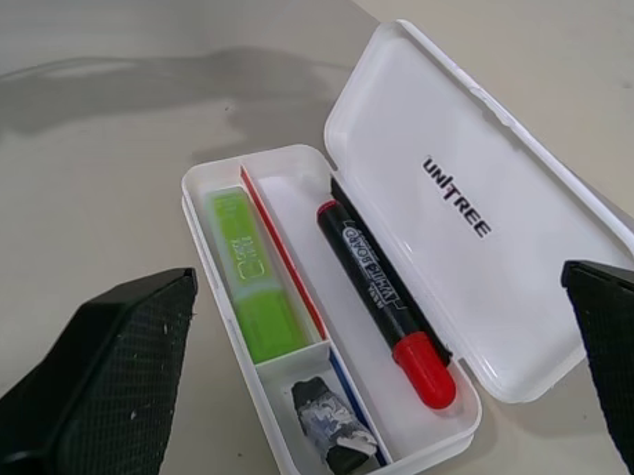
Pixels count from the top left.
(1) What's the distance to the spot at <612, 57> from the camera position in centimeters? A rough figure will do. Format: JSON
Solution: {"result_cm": 47}
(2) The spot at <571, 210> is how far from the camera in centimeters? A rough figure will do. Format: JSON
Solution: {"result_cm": 19}
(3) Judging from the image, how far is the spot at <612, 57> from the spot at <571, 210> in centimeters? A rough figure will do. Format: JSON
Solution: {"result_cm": 36}
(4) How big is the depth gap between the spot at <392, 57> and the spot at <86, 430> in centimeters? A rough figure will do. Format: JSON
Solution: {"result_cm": 22}
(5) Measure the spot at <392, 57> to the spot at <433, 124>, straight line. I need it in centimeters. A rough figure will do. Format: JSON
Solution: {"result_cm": 5}
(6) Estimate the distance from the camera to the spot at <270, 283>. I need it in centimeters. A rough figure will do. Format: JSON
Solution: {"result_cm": 27}
